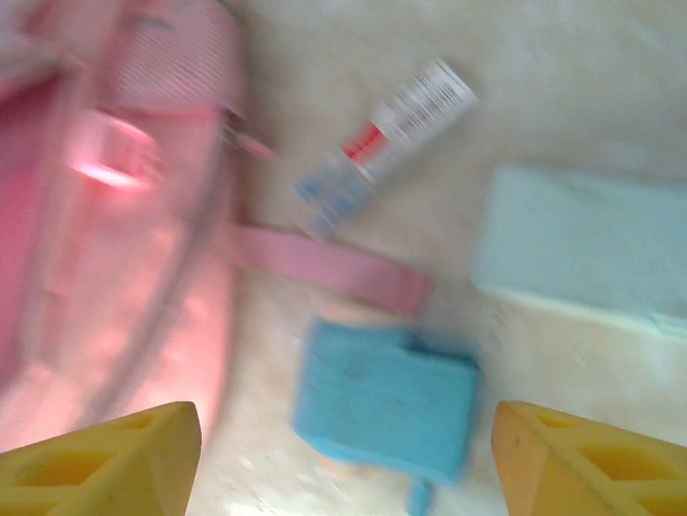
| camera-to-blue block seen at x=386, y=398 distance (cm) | 18 |
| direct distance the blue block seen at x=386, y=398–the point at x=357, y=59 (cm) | 22 |
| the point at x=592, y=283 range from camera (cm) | 19 |
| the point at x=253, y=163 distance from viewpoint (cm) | 29 |
